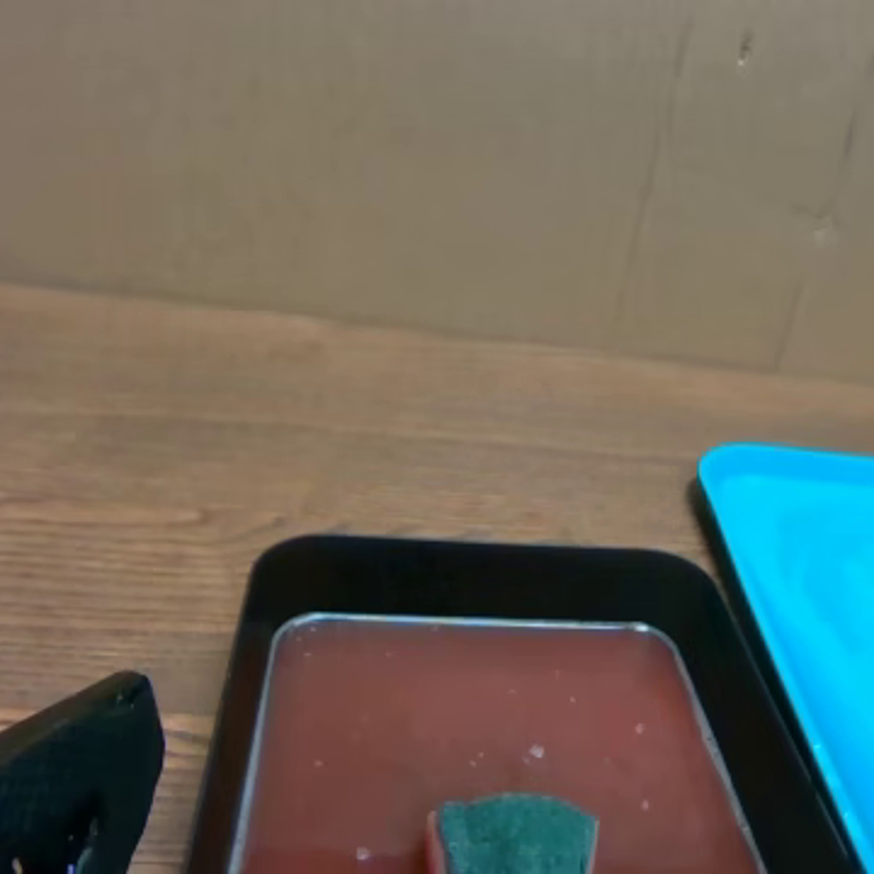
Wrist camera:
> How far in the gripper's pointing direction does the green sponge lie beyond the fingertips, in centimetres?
8.4
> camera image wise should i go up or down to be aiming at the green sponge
down
